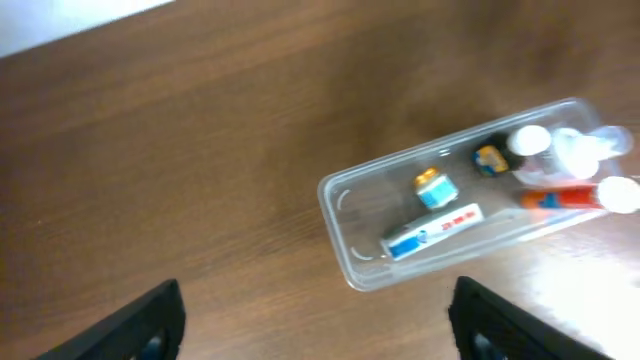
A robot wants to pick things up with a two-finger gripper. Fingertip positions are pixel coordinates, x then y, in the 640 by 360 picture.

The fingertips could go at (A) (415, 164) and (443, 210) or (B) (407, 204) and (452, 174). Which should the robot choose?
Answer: B

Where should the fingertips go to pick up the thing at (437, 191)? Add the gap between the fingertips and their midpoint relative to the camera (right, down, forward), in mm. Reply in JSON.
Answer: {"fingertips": [[411, 204], [451, 177]], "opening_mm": 67, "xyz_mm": [149, 13, 439]}

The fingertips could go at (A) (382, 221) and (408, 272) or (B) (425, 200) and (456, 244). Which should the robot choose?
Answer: B

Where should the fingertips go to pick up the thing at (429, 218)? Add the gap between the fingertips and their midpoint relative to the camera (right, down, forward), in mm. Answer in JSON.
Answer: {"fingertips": [[418, 211], [435, 247]], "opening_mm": 51, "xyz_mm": [138, 63, 424]}

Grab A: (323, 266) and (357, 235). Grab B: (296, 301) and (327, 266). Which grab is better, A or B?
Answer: A

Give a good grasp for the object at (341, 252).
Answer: [[328, 249], [350, 241]]

